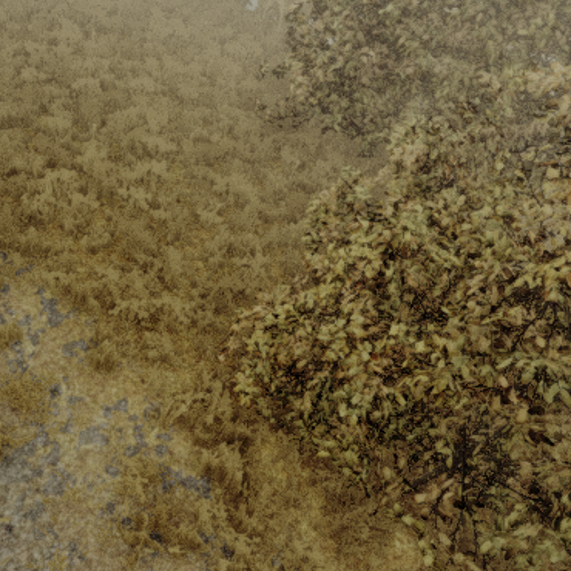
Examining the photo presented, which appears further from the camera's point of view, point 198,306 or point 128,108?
point 128,108

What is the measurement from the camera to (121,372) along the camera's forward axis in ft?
20.4

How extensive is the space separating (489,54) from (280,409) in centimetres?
613

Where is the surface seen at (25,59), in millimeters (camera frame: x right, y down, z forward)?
(-5836, -5071, 9756)

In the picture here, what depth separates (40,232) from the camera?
23.9 feet

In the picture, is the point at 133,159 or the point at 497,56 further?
the point at 133,159

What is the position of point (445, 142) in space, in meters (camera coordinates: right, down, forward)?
(2.23, -2.09, 7.27)

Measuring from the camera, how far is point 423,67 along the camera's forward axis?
774 cm

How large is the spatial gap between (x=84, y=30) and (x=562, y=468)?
12529mm

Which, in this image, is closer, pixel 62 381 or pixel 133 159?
pixel 62 381

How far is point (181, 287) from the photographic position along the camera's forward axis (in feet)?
23.5

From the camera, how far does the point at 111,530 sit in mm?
5169

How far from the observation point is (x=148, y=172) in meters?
8.64

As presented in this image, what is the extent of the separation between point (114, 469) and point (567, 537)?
4.05 metres

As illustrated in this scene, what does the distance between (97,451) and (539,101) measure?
7583mm

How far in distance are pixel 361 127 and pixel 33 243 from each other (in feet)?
19.9

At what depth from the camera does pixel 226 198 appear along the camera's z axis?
8510mm

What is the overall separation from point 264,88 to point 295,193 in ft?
12.2

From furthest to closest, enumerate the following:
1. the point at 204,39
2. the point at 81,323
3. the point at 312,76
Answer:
the point at 204,39 > the point at 312,76 > the point at 81,323

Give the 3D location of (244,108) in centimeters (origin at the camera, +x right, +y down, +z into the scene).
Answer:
(-97, -411, 1094)

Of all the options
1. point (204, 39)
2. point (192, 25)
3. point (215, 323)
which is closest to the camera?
point (215, 323)

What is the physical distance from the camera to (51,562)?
472 centimetres

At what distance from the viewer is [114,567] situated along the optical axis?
5.00m
